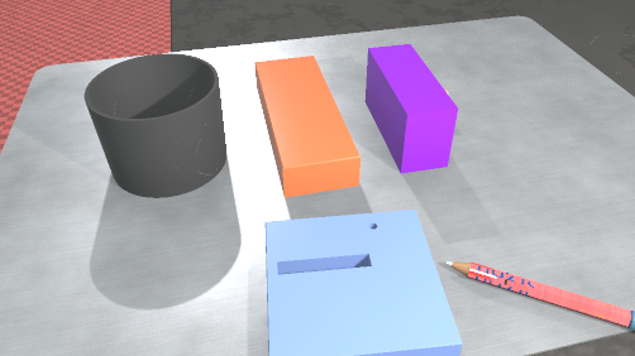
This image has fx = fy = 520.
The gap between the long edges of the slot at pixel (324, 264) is 0.4 inches.
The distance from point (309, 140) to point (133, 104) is 5.6 inches.
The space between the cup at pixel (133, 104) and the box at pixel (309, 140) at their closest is 1.3 inches.
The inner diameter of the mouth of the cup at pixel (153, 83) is 3.3 inches.
